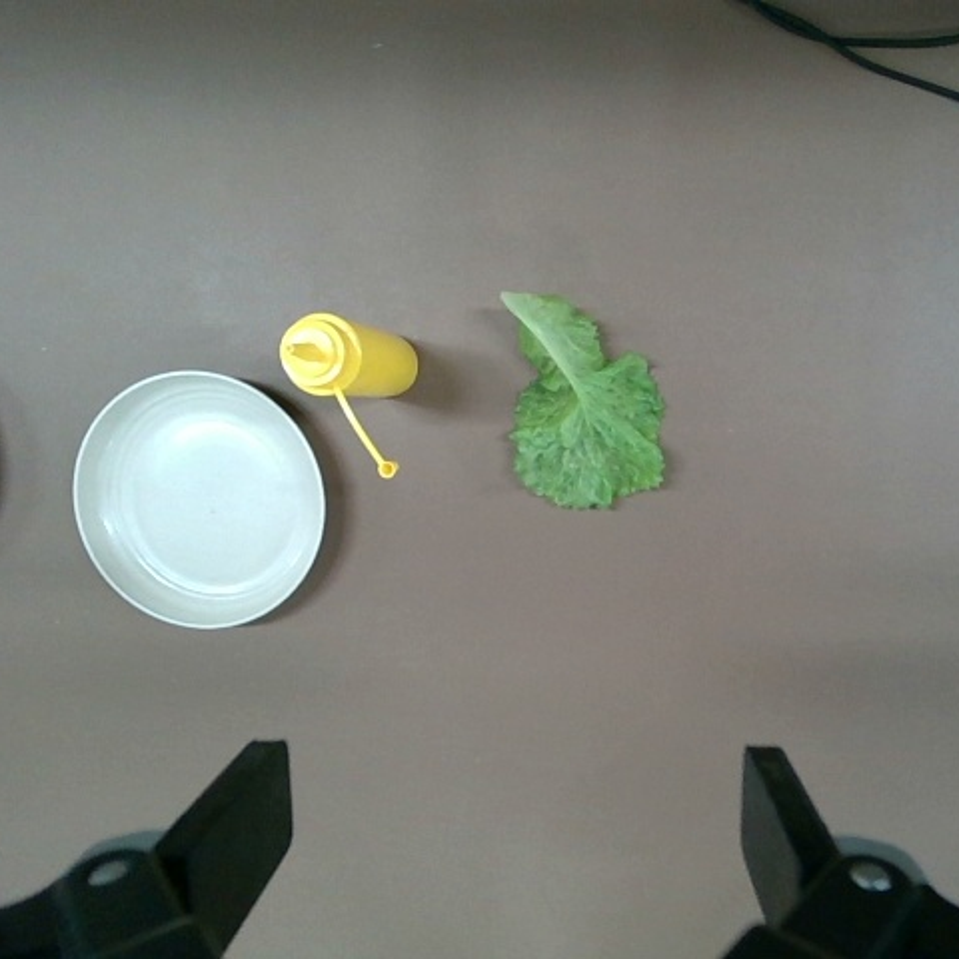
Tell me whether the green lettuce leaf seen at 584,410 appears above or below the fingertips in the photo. above
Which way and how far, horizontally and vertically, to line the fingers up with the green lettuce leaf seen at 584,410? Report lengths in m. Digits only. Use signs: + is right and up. +0.022, +0.065
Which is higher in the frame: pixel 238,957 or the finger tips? the finger tips
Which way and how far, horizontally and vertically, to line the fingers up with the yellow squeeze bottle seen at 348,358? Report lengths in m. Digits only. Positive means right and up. -0.117, +0.098
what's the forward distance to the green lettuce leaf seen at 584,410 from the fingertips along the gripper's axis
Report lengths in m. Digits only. 0.403
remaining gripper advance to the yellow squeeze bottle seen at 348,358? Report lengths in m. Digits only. 0.296
